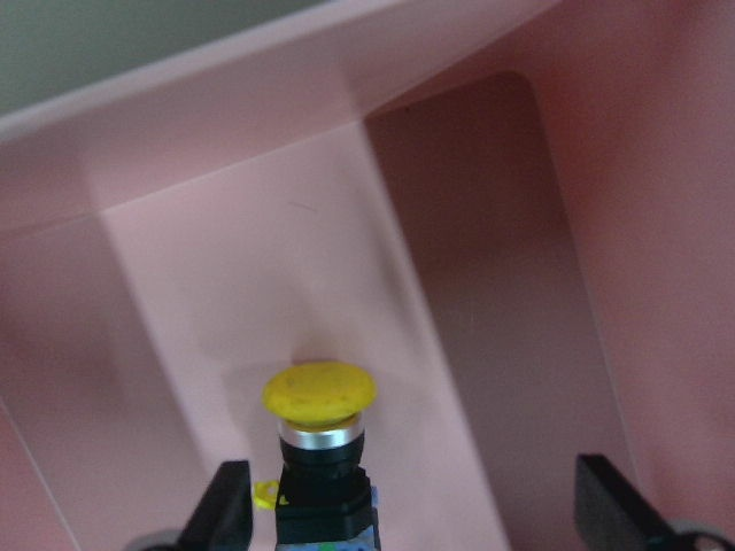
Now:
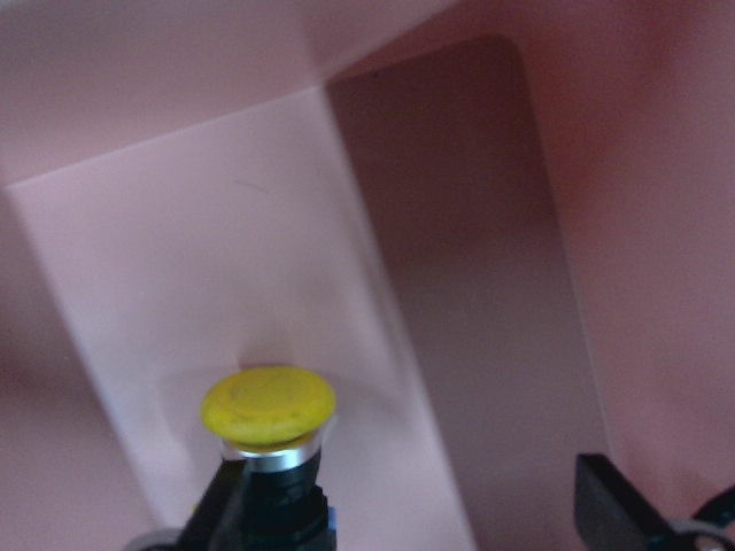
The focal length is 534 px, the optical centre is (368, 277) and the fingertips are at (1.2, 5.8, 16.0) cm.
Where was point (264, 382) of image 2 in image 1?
[316, 373]
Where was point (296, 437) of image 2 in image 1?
[344, 419]
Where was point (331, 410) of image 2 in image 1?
[373, 396]
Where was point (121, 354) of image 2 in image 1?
[191, 352]
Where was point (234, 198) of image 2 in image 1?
[288, 217]
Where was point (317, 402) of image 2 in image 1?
[362, 388]
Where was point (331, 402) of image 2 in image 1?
[373, 389]
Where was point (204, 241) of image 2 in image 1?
[263, 255]
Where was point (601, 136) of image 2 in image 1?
[604, 152]
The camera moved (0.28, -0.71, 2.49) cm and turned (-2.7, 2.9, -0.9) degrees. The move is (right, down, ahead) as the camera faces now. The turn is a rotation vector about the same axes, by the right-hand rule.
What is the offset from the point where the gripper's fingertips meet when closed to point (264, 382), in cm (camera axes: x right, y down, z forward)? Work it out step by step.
In image 1: (316, 373)
Lens distortion: small
With the camera's turn undone = (316, 373) rotated by (2.7, -2.9, 0.9) degrees = (288, 347)
Shift in y = 347 - 382 = -35 px
Pixels from centre = 347 - 277 = 70 px
Depth = (focal length * move down - pixels from centre * move ahead) / shift = (534 * (-0.71) - 70 * 2.49) / (-35) = (-379.14 - 174.3) / (-35) = -553.44 / (-35) = 15.8 cm
Right of the camera = (x - centre x) * depth / focal length = (264 - 368) * 15.8 / 534 = -3.1 cm
Down from the camera = (y - centre y) * depth / focal length = (382 - 277) * 15.8 / 534 = 3.1 cm
From the fingertips = (right, down, depth) - fingertips = (-3.1, 3.1, 15.8) - (1.2, 5.8, 16.0) = (-4.3, -2.7, -0.2) cm
If I closed now, would that point be between the fingertips? no
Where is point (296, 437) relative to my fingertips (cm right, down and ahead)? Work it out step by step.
In image 1: (344, 419)
Lens distortion: small
With the camera's turn undone = (344, 419) rotated by (2.7, -2.9, 0.9) degrees = (315, 392)
Shift in y = 392 - 437 = -45 px
Pixels from centre = 392 - 277 = 115 px
Depth = (focal length * move down - pixels from centre * move ahead) / shift = (534 * (-0.71) - 115 * 2.49) / (-45) = (-379.14 - 286.35) / (-45) = -665.49 / (-45) = 14.8 cm
Right of the camera = (x - centre x) * depth / focal length = (296 - 368) * 14.8 / 534 = -2.0 cm
Down from the camera = (y - centre y) * depth / focal length = (437 - 277) * 14.8 / 534 = 4.4 cm
From the fingertips = (right, down, depth) - fingertips = (-2.0, 4.4, 14.8) - (1.2, 5.8, 16.0) = (-3.2, -1.4, -1.2) cm
If I closed now, would that point be between the fingertips? maybe
